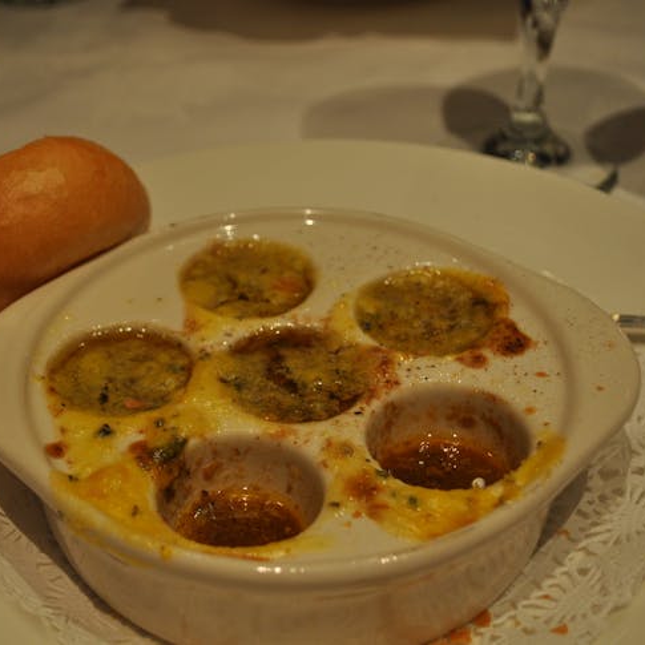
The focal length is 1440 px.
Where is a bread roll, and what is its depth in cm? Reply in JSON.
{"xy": [23, 225], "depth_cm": 47.2}
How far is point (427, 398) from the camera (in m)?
0.438
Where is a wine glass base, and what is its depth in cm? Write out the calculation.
Location: (545, 154)
Opposite edges: (456, 133), (617, 173)
Apparent size = √((617 − 456)² + (173 − 133)²) = 166 px
Physical size ≈ 6.9 cm
Distance from the camera = focal length × physical size ÷ apparent size = 1440 × 6.9 ÷ 166 = 59.9 cm
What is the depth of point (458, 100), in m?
0.640
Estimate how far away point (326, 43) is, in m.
0.692
